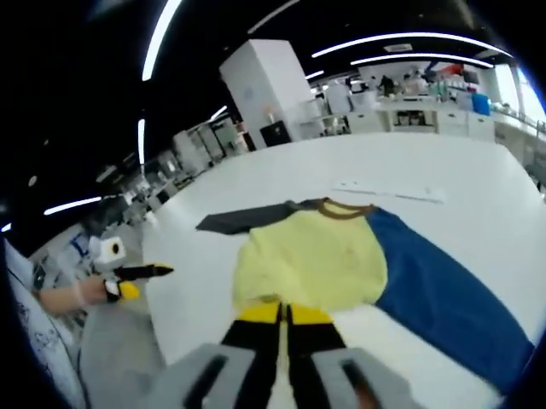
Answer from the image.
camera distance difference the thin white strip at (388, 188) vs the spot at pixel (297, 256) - 0.069 metres
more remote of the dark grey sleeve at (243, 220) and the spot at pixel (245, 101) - The spot at pixel (245, 101)
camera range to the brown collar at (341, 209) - 0.376 metres
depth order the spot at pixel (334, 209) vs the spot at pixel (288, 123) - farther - The spot at pixel (288, 123)
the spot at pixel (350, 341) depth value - 0.168 metres
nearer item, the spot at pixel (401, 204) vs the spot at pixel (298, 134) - The spot at pixel (401, 204)
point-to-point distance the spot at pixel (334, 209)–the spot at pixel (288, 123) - 2.579 metres
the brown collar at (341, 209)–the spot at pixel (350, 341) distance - 0.273 metres
